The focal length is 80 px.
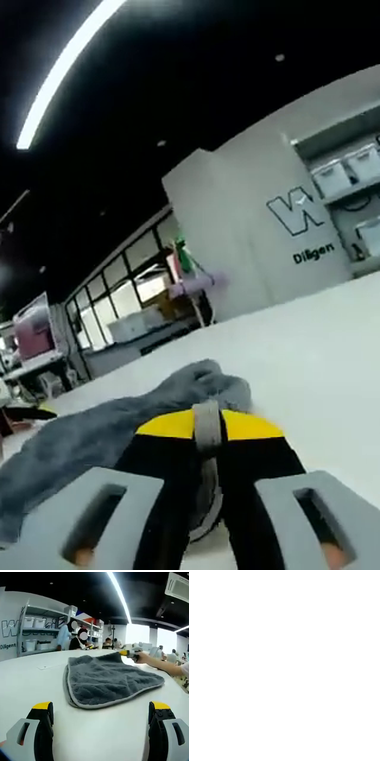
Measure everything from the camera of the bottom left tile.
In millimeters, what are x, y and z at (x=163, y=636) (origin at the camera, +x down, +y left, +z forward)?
(-2138, -4803, 4042)

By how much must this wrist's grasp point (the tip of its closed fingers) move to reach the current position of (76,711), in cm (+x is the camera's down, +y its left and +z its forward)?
(2.7, 3.9, 0.4)

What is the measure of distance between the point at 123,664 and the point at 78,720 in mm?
380

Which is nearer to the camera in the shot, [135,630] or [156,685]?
[156,685]

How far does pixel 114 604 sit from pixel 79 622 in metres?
1.841

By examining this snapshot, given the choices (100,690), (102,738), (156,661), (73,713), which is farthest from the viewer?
(156,661)

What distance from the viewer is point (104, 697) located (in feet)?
0.507

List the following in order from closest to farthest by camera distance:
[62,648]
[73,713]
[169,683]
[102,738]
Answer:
[102,738] → [73,713] → [169,683] → [62,648]

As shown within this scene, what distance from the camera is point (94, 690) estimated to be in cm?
16.0

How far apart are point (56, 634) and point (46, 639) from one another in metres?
0.477

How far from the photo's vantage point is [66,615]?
2237 millimetres

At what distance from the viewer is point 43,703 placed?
0.091 m

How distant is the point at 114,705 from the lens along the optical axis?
148 mm

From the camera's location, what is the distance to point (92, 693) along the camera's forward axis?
6.14 inches

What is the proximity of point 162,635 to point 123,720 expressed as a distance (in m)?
6.531

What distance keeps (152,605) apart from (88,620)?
3597 mm

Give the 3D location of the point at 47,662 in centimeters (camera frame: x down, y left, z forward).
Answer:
(-2.5, 29.0, 46.1)

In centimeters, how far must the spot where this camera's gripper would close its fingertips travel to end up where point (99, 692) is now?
3.5

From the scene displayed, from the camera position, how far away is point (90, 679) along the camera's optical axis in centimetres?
21.2

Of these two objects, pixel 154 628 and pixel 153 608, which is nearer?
pixel 153 608

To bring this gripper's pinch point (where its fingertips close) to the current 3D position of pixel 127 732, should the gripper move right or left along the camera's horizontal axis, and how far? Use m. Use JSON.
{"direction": "right", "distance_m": 0.039}

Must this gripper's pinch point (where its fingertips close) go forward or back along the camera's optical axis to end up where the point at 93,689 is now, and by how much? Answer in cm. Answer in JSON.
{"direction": "forward", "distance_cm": 3.7}

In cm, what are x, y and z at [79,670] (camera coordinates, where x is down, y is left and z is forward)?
(1.3, 4.7, 26.8)

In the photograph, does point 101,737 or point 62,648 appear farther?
point 62,648

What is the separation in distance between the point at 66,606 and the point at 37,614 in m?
1.470

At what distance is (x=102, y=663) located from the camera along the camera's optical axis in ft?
1.301

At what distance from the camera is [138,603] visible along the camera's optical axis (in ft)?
8.306
